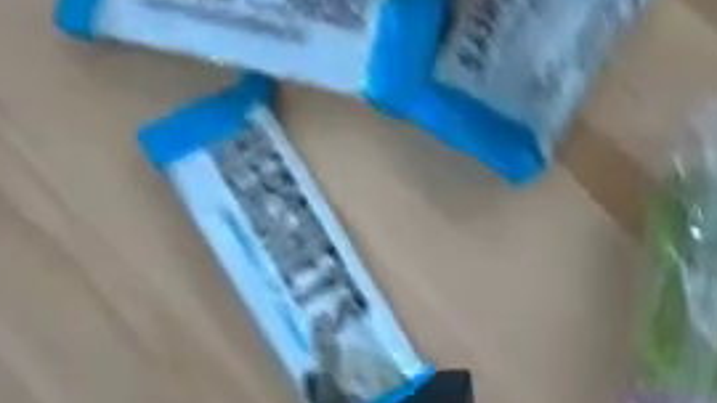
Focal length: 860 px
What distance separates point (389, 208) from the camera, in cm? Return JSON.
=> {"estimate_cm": 20.1}
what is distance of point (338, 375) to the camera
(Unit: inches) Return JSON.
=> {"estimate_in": 7.6}
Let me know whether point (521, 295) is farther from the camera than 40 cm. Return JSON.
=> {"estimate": false}
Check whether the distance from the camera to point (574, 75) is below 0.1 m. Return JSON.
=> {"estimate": false}
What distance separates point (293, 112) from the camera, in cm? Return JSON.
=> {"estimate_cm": 21.2}
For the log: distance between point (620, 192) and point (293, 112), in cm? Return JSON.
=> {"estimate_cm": 7.9}
